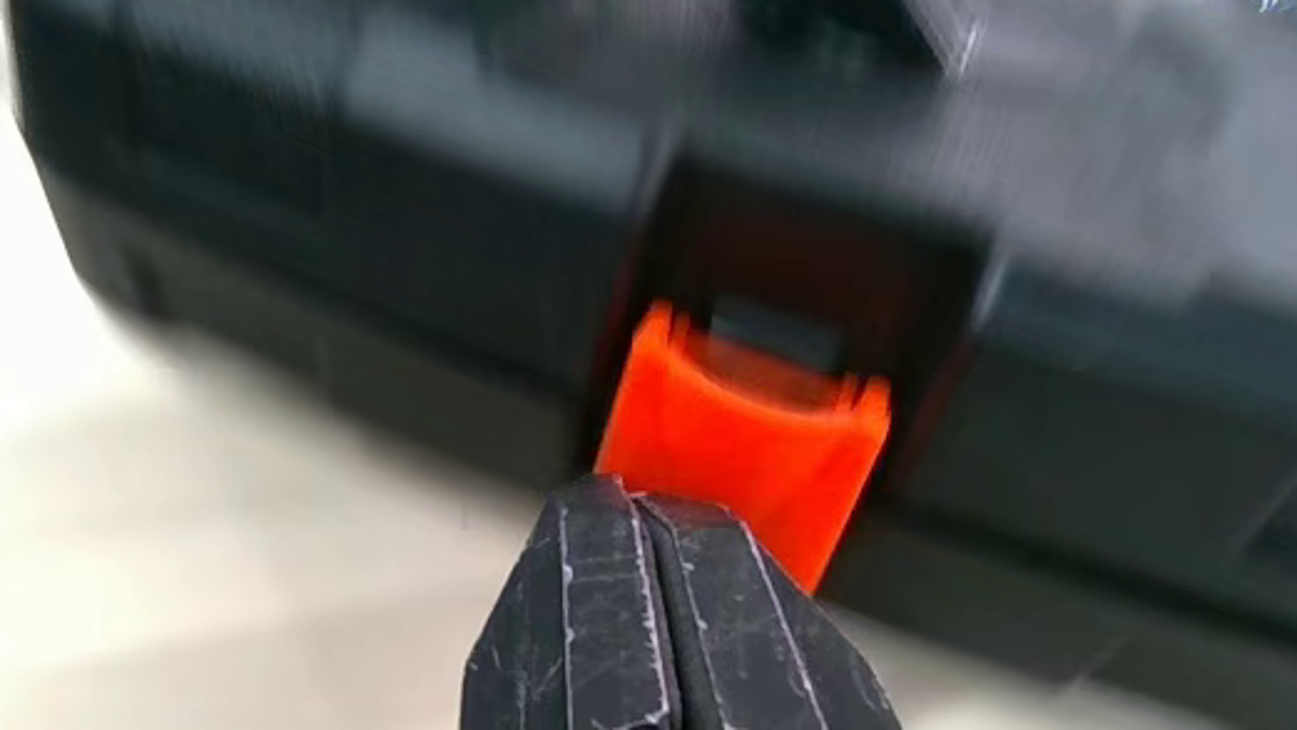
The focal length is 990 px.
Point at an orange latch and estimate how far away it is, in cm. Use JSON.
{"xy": [745, 439], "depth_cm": 10.3}
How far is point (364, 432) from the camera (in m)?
0.152
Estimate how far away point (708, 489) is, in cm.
10.8
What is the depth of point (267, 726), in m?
0.119
